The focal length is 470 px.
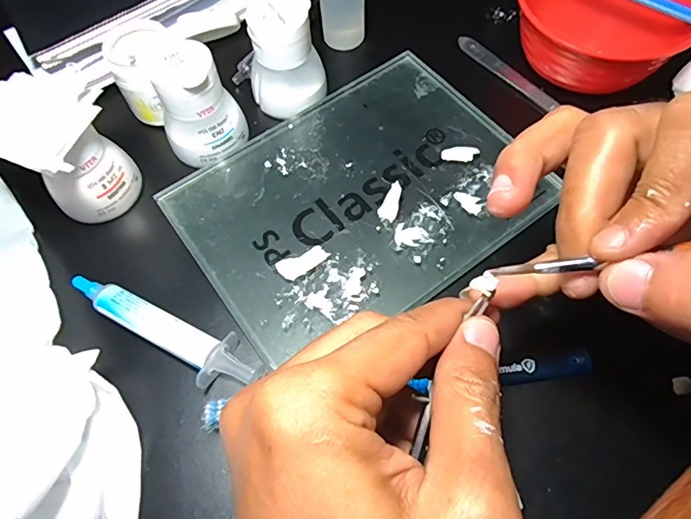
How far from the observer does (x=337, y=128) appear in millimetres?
305

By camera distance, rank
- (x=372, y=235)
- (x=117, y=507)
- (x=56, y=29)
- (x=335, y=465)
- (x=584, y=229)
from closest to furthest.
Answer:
(x=335, y=465)
(x=584, y=229)
(x=117, y=507)
(x=372, y=235)
(x=56, y=29)

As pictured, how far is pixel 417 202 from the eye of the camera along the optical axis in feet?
0.909

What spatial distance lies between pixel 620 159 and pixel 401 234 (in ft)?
0.433

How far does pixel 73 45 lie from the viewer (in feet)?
1.013

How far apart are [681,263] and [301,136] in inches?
8.79

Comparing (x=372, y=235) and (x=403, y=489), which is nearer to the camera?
(x=403, y=489)

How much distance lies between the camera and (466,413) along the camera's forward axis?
0.134 metres

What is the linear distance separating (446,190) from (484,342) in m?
0.142

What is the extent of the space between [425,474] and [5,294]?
0.784 ft

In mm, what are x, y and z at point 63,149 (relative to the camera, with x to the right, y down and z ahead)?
(-139, -54, 233)

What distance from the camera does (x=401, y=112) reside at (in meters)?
0.314

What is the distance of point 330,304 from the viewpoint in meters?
0.249

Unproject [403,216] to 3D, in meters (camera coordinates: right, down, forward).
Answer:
(0.034, -0.025, 0.274)

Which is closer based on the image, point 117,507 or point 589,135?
point 589,135

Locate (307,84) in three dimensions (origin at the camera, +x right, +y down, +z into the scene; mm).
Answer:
(-26, -118, 319)

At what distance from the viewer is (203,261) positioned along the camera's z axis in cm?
27.0

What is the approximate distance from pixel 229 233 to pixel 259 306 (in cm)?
5.1

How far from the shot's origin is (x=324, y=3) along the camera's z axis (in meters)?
0.325

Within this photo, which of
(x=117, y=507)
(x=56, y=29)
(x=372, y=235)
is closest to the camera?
(x=117, y=507)

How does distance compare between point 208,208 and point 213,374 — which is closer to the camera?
point 213,374

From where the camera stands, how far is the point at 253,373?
0.758 ft

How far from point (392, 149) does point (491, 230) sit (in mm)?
81
